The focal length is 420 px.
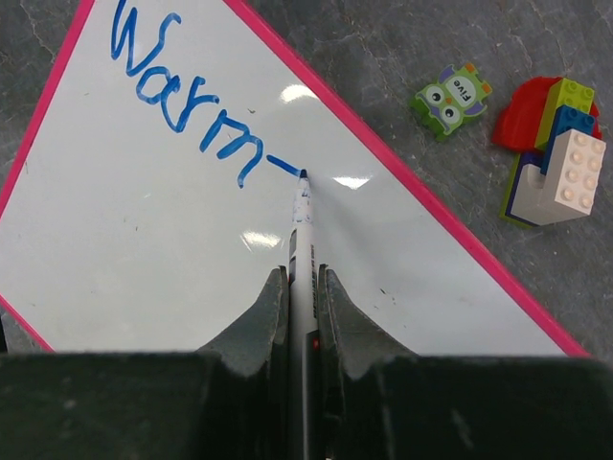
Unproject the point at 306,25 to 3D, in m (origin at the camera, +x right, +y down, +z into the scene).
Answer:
(0.000, -0.194, 0.391)

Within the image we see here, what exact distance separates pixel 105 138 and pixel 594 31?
0.491 m

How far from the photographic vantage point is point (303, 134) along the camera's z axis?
179 millimetres

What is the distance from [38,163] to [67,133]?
0.108 feet

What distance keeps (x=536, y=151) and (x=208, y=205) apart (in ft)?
1.038

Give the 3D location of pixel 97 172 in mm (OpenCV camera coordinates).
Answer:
(-114, -32, 227)

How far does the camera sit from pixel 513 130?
1.249 feet

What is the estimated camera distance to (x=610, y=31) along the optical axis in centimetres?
43.5

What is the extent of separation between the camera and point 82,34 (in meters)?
0.201

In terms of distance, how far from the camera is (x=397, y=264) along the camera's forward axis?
184 millimetres

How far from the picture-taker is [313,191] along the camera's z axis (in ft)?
0.611

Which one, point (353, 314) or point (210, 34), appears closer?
point (353, 314)

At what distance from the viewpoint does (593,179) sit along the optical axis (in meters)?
0.317

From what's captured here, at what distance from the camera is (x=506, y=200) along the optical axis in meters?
0.392

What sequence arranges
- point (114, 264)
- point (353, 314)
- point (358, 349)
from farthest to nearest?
point (114, 264)
point (353, 314)
point (358, 349)

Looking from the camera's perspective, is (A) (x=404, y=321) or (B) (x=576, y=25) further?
(B) (x=576, y=25)

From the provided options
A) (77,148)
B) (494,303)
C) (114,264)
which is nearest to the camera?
(494,303)

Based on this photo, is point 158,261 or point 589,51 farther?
point 589,51

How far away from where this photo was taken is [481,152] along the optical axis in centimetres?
39.7

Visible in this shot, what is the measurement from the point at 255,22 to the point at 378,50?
0.260 m

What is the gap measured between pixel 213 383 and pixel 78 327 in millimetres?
293

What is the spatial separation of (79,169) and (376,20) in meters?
0.310

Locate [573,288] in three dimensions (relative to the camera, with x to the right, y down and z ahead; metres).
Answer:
(0.255, 0.056, 0.390)
